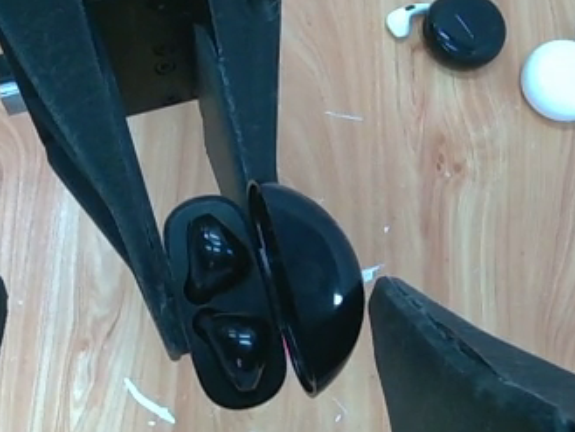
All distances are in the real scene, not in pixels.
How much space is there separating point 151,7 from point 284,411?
0.25 m

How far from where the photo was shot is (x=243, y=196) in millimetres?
160

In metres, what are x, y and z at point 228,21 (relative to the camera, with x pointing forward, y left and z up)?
(0.148, 0.013, 0.043)

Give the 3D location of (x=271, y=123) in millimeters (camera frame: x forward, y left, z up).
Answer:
(157, 4, 21)

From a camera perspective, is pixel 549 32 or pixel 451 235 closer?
pixel 451 235

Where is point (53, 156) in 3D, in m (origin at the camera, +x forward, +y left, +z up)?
(0.194, 0.069, 0.017)

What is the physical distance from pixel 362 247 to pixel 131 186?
24.9 centimetres

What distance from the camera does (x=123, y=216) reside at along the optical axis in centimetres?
15.4

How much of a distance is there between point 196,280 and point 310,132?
261 mm

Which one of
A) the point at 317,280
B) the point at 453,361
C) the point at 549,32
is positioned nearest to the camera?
the point at 453,361

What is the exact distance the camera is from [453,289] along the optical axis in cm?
39.1

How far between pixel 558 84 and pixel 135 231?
1.084ft

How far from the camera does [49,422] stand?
33.8 centimetres

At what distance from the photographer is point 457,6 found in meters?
0.41

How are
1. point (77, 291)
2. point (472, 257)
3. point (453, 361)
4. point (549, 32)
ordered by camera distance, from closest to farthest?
point (453, 361)
point (77, 291)
point (472, 257)
point (549, 32)

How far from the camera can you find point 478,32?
410 millimetres

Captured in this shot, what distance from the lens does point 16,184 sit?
36.4 cm

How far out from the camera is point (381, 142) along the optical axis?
1.328 feet

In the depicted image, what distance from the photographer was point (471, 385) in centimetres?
9.8

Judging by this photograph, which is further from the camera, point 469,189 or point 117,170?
point 469,189

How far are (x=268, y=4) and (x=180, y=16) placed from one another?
0.04 m

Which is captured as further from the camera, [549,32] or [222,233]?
[549,32]
